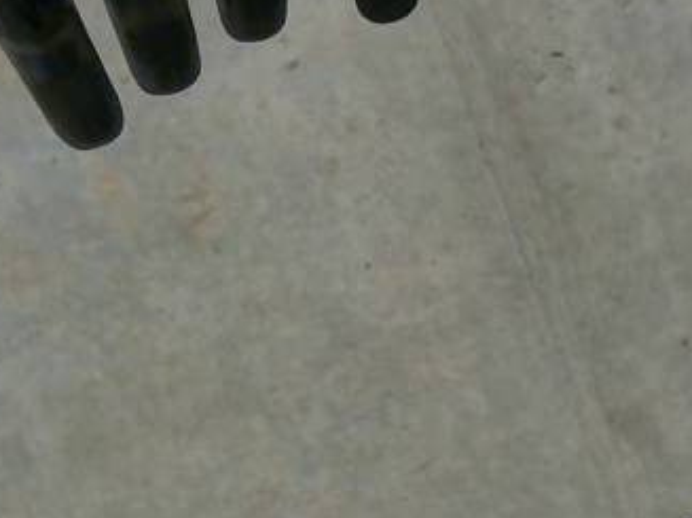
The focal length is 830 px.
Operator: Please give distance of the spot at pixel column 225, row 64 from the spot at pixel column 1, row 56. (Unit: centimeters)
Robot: Close to 17 cm.
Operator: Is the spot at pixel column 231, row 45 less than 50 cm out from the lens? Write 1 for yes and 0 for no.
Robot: 0
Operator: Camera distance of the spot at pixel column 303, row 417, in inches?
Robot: Roughly 27 in from the viewpoint.
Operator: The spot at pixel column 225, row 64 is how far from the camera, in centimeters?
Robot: Estimated at 68 cm.
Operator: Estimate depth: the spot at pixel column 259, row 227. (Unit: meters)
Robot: The spot at pixel column 259, row 227 sits about 0.68 m away.
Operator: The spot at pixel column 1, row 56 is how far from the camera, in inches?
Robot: Close to 26 in.
